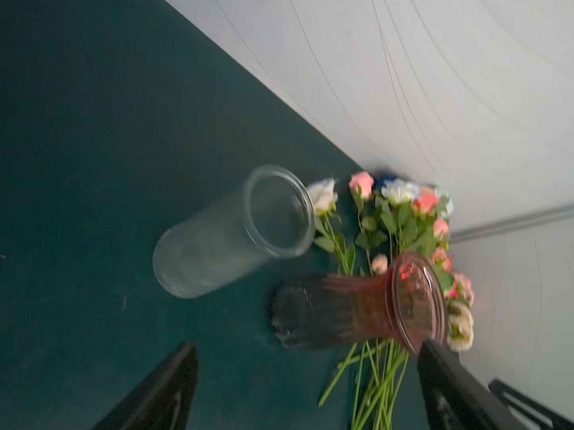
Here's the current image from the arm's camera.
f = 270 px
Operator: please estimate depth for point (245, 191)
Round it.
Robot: The camera is 19 cm from point (245, 191).
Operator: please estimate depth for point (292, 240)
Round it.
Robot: The camera is 21 cm from point (292, 240).
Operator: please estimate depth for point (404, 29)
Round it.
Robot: The camera is 37 cm from point (404, 29).
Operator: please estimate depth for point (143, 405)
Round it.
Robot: The camera is 7 cm from point (143, 405).
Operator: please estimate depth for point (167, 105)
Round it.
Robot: The camera is 38 cm from point (167, 105).
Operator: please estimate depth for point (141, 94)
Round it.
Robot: The camera is 36 cm from point (141, 94).
